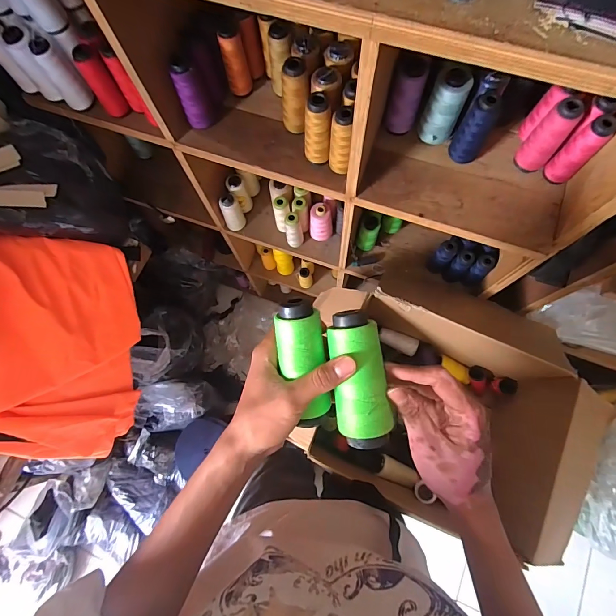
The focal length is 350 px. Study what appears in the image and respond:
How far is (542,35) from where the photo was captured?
30.2 cm

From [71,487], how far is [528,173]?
1537mm

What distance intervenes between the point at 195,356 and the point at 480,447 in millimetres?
1208

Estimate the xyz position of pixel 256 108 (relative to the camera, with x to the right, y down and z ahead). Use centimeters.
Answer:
(-9.4, -36.6, 64.9)

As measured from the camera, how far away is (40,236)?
717 mm

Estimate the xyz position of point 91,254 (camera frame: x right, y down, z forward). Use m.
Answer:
(-0.483, -0.121, 0.790)

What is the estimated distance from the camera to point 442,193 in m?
0.584

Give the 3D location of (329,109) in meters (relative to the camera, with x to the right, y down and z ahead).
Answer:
(0.031, -0.286, 0.510)

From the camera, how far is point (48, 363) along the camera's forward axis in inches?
28.94

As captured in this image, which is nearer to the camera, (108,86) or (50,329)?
(108,86)

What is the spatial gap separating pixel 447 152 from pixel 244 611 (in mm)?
663

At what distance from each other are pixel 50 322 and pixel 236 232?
462 mm

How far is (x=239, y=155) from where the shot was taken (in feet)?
2.032

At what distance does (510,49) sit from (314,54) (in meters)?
0.335

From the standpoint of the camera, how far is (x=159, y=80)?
53.8 cm

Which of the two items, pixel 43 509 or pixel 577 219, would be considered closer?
pixel 577 219

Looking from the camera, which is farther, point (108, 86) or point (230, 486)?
point (108, 86)

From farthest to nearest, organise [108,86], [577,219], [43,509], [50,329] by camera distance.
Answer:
[43,509]
[50,329]
[108,86]
[577,219]

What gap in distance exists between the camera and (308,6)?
1.095ft

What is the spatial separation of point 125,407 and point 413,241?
90.9 cm

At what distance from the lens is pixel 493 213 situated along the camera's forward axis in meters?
0.580

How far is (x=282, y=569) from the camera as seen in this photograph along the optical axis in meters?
0.322

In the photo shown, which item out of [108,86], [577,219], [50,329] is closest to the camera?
[577,219]
